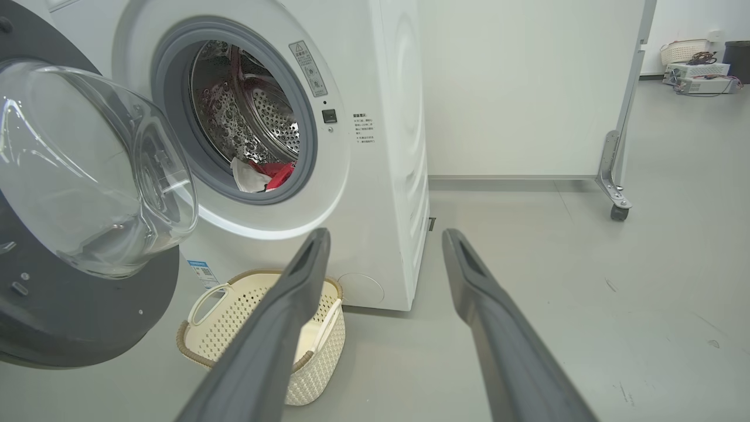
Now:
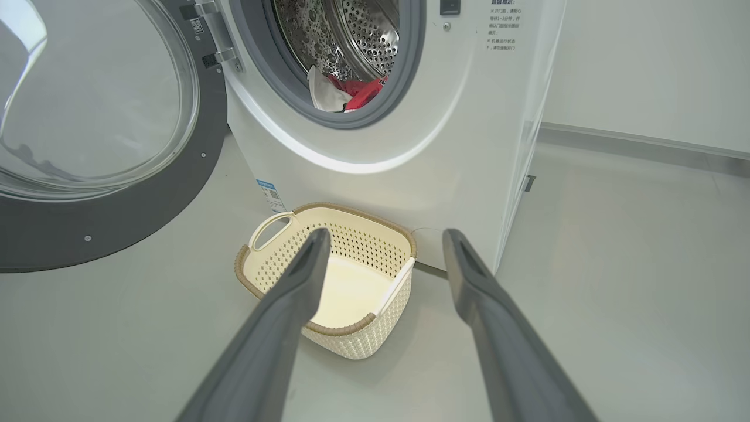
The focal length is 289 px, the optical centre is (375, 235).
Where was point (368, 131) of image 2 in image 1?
[287, 203]
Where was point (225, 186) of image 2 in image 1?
hidden
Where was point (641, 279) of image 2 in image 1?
[522, 283]
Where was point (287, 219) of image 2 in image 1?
[221, 292]
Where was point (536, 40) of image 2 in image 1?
[387, 135]
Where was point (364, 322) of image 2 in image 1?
[304, 359]
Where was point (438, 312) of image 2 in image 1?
[373, 345]
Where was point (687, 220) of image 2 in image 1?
[548, 232]
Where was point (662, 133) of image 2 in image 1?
[518, 172]
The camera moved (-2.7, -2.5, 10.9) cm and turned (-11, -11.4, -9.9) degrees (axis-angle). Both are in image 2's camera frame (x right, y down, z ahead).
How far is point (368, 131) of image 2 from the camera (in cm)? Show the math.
Same point in image 1: (287, 203)
Lens distortion: small
With the camera's turn undone = (287, 203) rotated by (11, 11.4, 9.9) degrees = (356, 137)
Parallax in x = 356 - 368 = -12 px
Pixels from centre = 356 - 375 = -19 px
Depth = (focal length * move right - pixels from centre * move ahead) / parallax = (289 * (-2.7) - (-19) * 10.9) / (-12) = (-780.3 - (-207.1)) / (-12) = -573.2 / (-12) = 47.8 cm
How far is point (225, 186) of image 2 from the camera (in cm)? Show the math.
Same point in image 1: hidden, so can't triangulate
Depth ~ 103.0 cm
